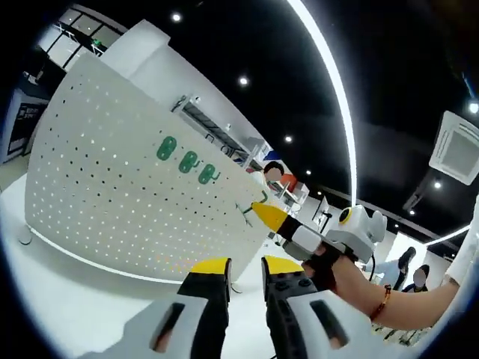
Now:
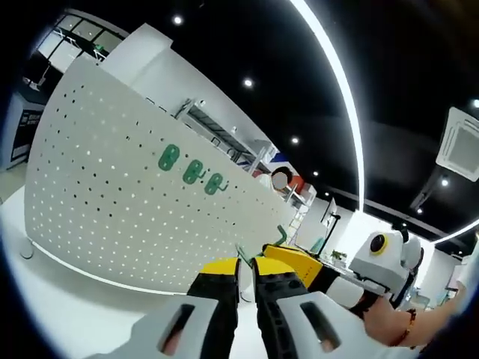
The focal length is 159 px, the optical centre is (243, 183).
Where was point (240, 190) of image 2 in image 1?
[231, 181]
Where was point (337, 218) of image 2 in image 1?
[328, 216]
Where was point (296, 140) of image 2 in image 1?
[290, 139]
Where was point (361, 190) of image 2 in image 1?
[353, 189]
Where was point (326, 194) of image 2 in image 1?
[319, 193]
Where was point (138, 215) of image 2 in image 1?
[135, 201]
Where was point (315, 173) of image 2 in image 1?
[308, 172]
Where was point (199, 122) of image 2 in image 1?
[194, 118]
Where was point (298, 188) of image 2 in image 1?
[290, 187]
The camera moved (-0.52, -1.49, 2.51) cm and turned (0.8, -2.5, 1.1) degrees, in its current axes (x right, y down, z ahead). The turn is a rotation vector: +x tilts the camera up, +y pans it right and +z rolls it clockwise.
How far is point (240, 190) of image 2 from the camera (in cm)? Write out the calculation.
In image 1: (231, 181)
Lens distortion: small
Without the rotation = (231, 181) rotated by (-0.8, 2.5, -1.1) degrees = (238, 183)
Shift in y = 183 - 190 = -7 px, too small to triangulate
Estimated depth ≈ 34.9 cm
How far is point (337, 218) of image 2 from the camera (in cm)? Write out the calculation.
In image 1: (328, 216)
Lens distortion: too large to triangulate
Estimated depth ≈ 189.2 cm
